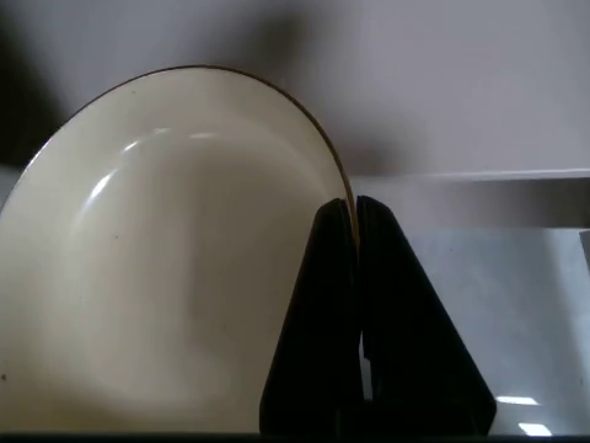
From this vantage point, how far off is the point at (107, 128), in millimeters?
The point at (107, 128) sits about 174 mm away.
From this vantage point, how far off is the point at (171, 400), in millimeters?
The point at (171, 400) sits about 161 mm away.
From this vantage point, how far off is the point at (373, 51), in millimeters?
The point at (373, 51) sits about 247 mm away.
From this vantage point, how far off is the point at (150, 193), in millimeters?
The point at (150, 193) sits about 177 mm away.
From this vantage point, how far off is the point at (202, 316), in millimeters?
The point at (202, 316) sits about 169 mm away.
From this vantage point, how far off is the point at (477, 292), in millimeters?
The point at (477, 292) sits about 544 mm away.
